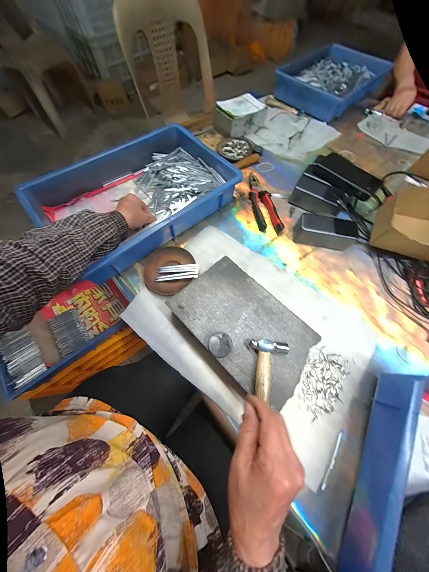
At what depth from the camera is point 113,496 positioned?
0.193 m

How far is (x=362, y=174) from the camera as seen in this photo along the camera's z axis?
464 mm

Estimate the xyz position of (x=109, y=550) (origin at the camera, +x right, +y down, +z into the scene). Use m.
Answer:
(-0.090, 0.227, 0.160)

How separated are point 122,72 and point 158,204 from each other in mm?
1826

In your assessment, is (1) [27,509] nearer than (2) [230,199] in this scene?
Yes

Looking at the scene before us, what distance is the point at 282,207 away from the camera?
1.660ft

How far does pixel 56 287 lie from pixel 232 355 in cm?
30.0

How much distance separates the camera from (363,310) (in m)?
0.400

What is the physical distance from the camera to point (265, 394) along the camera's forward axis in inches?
10.64

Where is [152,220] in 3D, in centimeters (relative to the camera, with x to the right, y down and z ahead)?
(-14.3, -15.0, 43.1)

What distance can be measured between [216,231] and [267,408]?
0.377m

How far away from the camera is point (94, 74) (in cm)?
142.2

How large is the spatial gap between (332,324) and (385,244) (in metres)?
0.214

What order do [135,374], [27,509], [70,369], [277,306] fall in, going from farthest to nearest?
[70,369] > [135,374] > [277,306] > [27,509]

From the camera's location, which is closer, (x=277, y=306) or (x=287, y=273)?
(x=277, y=306)

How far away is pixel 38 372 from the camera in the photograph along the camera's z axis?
0.528m

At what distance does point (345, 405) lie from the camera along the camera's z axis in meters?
0.329

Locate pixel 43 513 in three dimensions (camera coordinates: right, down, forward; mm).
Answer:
(-149, 198, 163)

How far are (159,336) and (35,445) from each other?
0.660ft

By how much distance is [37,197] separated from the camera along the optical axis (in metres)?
0.428

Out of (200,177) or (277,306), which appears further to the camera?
(200,177)

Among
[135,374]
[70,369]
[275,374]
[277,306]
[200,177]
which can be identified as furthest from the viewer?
[70,369]

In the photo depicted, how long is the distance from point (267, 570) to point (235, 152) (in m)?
0.782
